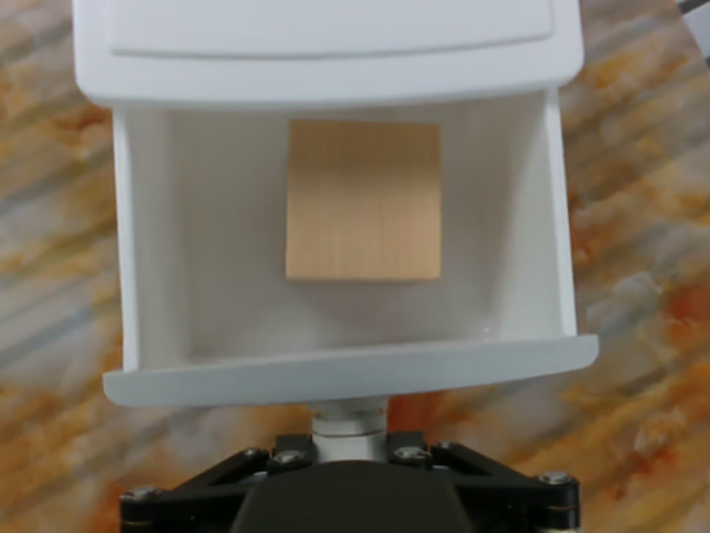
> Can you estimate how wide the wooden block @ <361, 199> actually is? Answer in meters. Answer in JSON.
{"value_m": 0.059}
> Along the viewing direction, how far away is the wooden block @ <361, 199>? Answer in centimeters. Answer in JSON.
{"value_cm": 26.7}
